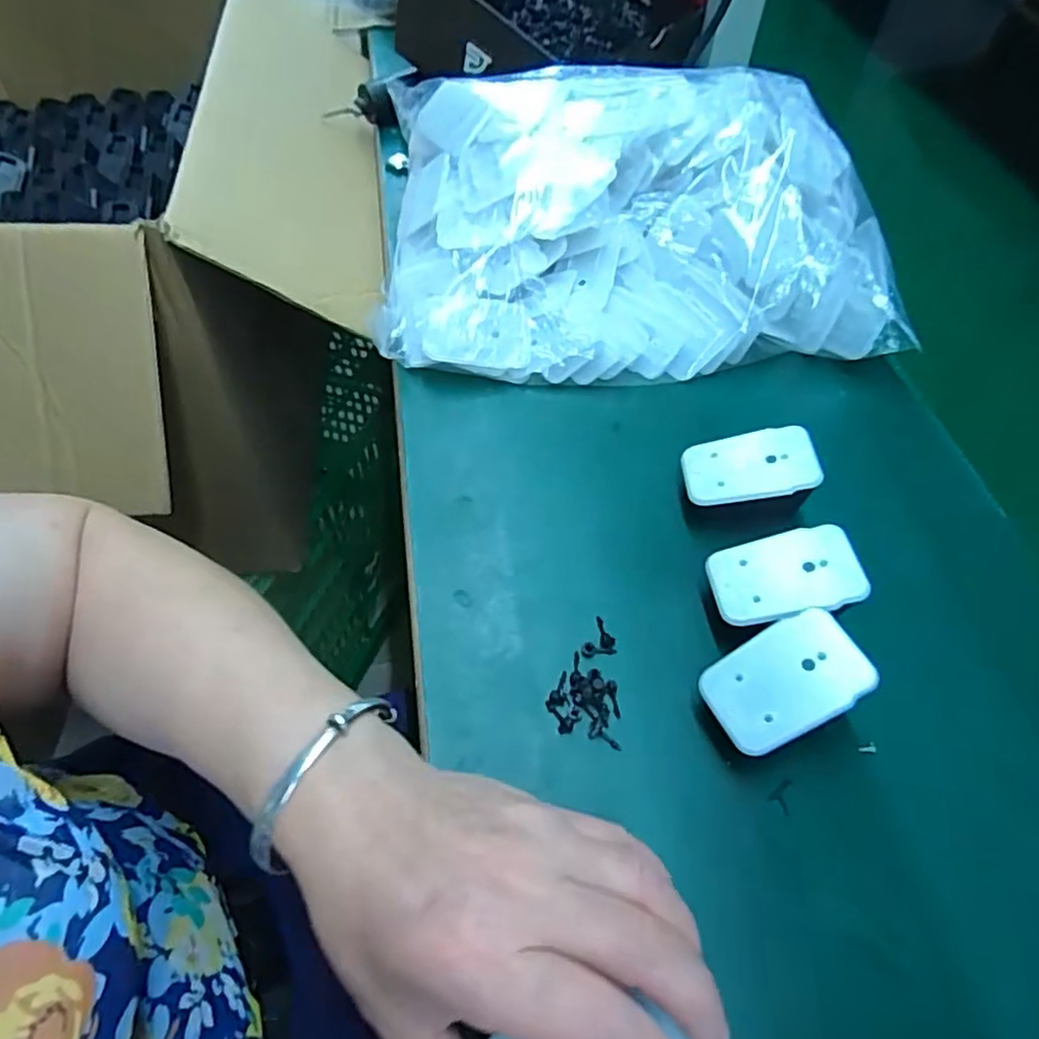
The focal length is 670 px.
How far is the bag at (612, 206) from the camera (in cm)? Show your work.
Edges: (375, 337), (915, 337)
True size: about 38.9 cm
Size in pixels = 915 - 375 = 540 px
Distance = focal length * true size / size in pixels = 670 * 38.9 / 540 = 48.3 cm
